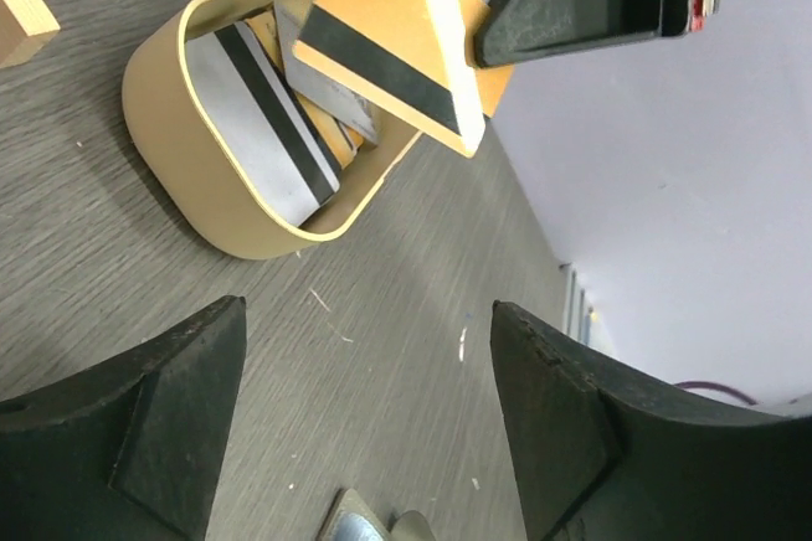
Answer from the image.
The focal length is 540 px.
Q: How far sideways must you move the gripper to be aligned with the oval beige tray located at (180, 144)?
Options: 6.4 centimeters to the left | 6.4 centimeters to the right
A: 6.4 centimeters to the left
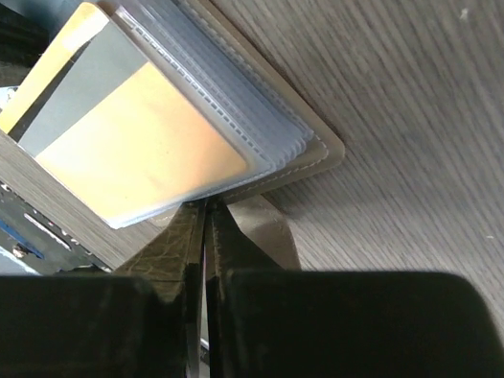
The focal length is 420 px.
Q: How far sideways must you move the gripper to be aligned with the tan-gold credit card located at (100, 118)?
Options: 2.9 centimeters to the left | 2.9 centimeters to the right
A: 2.9 centimeters to the left
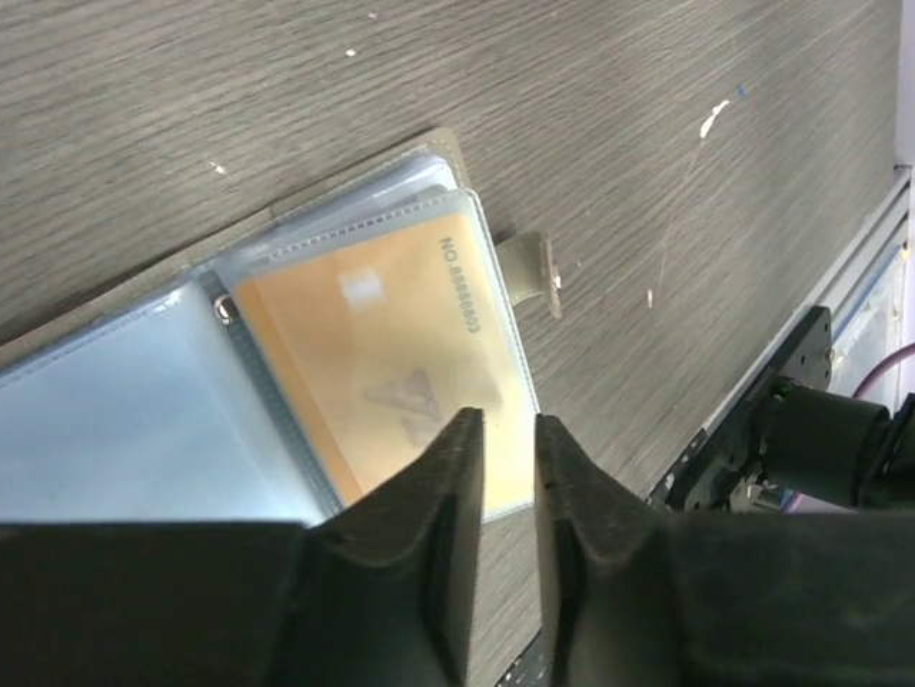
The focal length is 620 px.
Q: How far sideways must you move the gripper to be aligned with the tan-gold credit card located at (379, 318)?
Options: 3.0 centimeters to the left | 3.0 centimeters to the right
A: 3.0 centimeters to the left
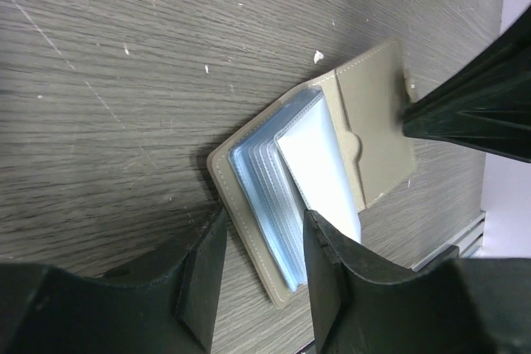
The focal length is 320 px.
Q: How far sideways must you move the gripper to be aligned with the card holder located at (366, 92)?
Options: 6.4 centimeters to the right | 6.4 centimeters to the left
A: 6.4 centimeters to the right
